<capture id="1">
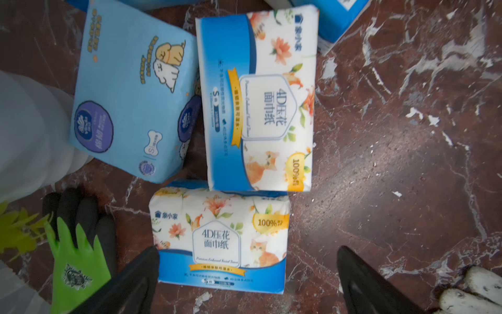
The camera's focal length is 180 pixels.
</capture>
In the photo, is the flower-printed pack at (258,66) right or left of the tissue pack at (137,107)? right
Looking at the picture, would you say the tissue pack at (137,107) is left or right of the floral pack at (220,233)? left
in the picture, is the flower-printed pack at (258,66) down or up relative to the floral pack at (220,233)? up
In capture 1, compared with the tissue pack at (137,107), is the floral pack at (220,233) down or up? down
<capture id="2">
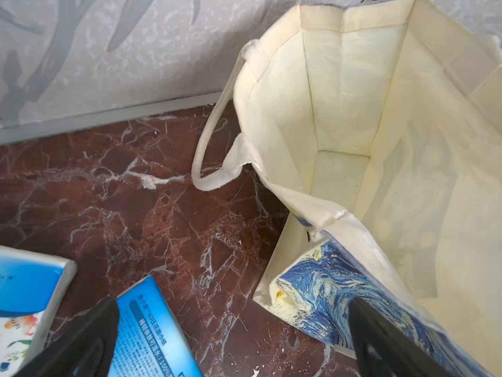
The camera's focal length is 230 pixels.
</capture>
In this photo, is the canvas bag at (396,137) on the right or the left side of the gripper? right
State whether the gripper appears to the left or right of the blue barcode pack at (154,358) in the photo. right
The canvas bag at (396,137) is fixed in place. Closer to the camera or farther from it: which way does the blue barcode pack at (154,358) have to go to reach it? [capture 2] farther
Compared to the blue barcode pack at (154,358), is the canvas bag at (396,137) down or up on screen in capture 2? up
